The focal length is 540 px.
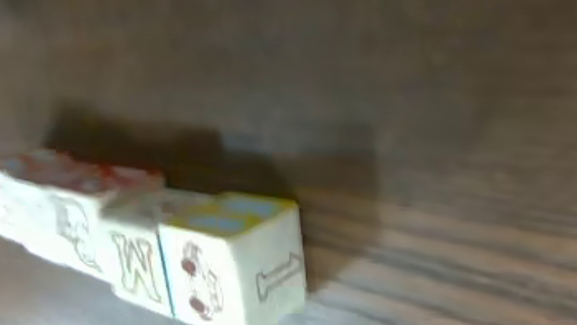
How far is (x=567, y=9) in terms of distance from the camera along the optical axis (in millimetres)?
99

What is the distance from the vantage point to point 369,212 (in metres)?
0.14

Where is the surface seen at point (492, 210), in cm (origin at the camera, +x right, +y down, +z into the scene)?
(4.5, 1.1, 11.7)

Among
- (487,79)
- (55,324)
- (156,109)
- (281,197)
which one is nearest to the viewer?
(487,79)

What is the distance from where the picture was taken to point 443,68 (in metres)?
0.12

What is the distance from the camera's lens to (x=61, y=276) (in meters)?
0.27

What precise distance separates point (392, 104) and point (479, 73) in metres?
0.02

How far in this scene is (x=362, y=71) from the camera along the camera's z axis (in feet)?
0.43

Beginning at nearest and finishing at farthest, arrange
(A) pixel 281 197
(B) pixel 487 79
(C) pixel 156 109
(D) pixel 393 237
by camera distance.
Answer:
1. (B) pixel 487 79
2. (D) pixel 393 237
3. (A) pixel 281 197
4. (C) pixel 156 109

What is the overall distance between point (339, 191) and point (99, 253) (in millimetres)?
83

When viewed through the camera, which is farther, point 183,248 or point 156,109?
point 156,109

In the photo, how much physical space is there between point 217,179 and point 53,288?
158 mm

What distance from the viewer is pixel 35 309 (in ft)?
1.00

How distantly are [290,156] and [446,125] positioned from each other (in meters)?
0.05

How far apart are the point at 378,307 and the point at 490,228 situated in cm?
4.2

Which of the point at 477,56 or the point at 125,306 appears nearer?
the point at 477,56

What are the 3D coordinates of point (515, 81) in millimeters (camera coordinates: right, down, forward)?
(46, -16, 108)

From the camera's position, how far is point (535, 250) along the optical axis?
0.11m

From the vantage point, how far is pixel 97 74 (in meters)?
0.20

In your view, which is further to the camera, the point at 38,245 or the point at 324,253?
the point at 38,245

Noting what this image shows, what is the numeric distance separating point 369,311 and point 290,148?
0.166 ft

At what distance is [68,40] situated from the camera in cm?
20.8

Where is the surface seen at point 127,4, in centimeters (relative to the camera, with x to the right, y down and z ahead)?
(-5.3, -5.2, 18.0)
